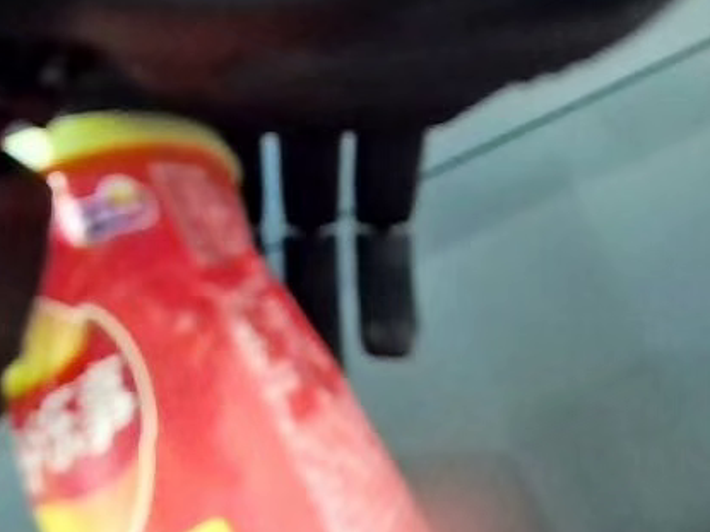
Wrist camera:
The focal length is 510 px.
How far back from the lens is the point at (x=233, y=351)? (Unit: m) ~0.074 m
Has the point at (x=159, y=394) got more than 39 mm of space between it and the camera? yes
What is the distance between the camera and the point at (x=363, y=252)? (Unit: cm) ~12.6 cm
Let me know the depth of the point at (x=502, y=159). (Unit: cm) ~27.0 cm
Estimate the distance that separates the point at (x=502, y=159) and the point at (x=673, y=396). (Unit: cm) ~13.2 cm
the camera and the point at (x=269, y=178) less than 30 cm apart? yes
